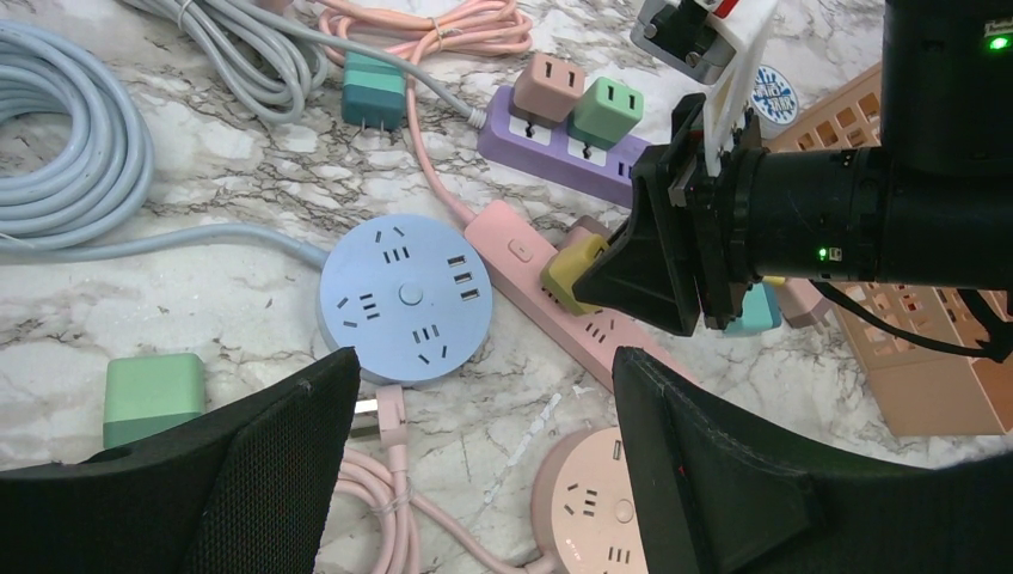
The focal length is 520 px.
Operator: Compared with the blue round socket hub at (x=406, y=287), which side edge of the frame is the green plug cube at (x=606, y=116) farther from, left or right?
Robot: Left
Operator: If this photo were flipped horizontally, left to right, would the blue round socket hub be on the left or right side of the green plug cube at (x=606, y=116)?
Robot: Right
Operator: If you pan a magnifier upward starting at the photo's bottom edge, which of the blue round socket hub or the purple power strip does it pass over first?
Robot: The blue round socket hub
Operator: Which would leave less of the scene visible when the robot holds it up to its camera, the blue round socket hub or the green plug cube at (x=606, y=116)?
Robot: The blue round socket hub
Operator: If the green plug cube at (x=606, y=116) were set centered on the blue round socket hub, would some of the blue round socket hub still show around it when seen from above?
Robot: Yes
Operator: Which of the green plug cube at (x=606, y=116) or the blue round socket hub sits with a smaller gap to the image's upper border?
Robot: The green plug cube
